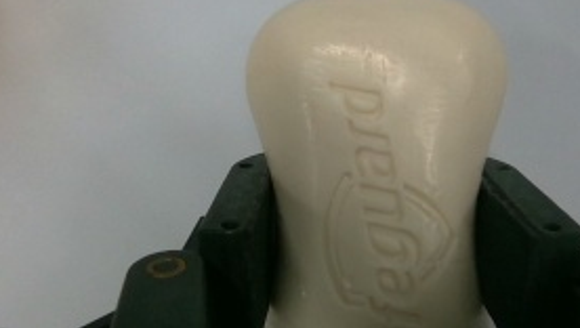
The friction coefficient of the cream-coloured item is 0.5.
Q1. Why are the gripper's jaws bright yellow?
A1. They aren't yellow; they're dark, nearly black.

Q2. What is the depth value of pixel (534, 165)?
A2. 12.9 cm.

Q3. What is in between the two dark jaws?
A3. a cream-coloured bar

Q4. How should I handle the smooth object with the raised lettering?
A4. Hold it gently but securely, since its smooth surface could slip.

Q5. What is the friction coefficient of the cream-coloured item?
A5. The cream-coloured item's friction coefficient is 0.5.

